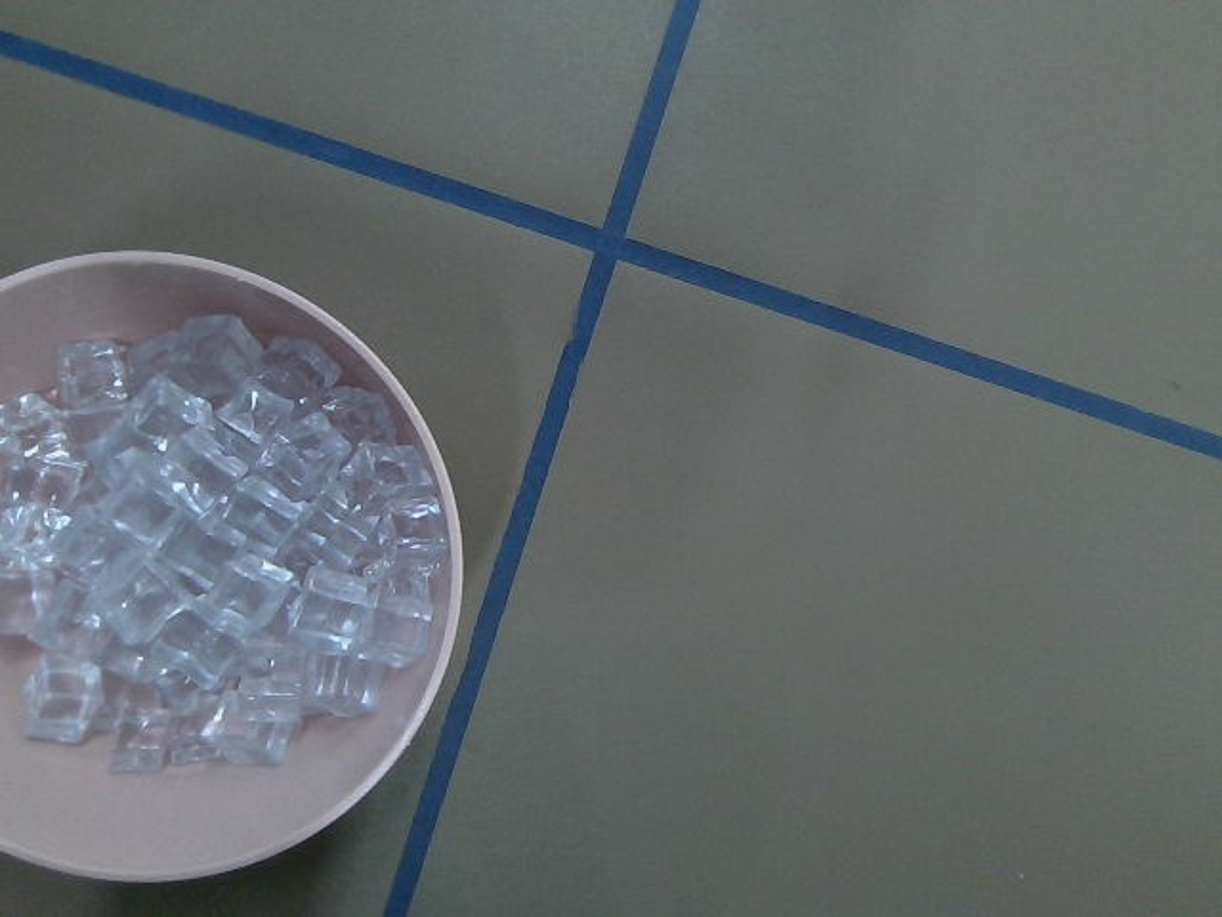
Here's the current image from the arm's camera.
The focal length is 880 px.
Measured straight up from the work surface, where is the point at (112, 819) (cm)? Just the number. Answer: 7.1
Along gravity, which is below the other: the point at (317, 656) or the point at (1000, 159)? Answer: point at (1000, 159)
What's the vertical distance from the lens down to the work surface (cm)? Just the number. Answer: 38.3
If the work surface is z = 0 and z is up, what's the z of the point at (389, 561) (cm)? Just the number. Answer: 5.5
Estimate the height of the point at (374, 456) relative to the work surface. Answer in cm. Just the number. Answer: 5.2
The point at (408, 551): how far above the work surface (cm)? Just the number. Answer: 5.6
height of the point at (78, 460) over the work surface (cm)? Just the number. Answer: 4.6
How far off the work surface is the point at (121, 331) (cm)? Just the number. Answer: 4.7
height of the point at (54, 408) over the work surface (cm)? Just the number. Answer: 4.6
